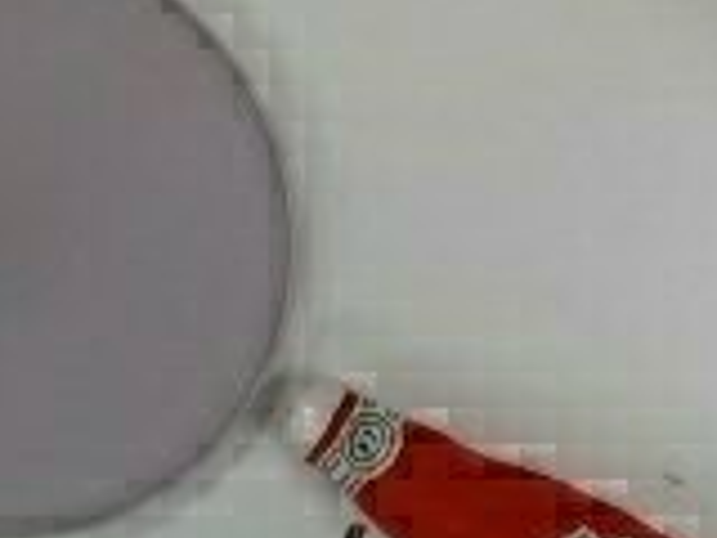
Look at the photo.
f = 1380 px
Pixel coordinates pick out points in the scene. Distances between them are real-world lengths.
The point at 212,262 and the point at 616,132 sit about 17.5 cm from each other.
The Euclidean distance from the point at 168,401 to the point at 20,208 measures 9.5 cm.
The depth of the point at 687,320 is 57.8 cm.
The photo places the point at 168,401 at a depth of 54.2 cm.
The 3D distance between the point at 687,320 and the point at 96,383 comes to 24.3 cm.
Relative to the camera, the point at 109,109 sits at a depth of 54.8 cm.
